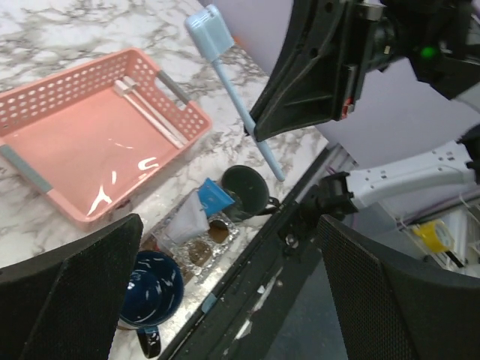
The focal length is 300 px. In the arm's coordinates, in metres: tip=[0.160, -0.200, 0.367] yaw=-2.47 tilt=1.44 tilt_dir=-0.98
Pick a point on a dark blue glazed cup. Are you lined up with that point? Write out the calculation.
Dark blue glazed cup: at (154, 295)
Spot straight below the gripper: (116, 311)
Offset right in the image ~ 0.042 m
Offset up in the image ~ 0.019 m
Image right, in the arm's axes = (cos(yaw), sin(yaw)) = (cos(-2.47), sin(-2.47)) = (-0.783, -0.622)
Image up, in the arm's axes = (-sin(yaw), cos(yaw)) = (0.622, -0.783)
Move = offset right * image right + offset up * image up = 0.042 * (-0.783, -0.622) + 0.019 * (0.622, -0.783) = (-0.021, -0.041) m
Target = tip + move = (0.160, -0.200) + (-0.021, -0.041) = (0.139, -0.241) m
Length of the move = sqrt((-0.021)**2 + (-0.041)**2) = 0.046 m
Lined up (within 0.02 m)? 0.046 >= 0.02, so no
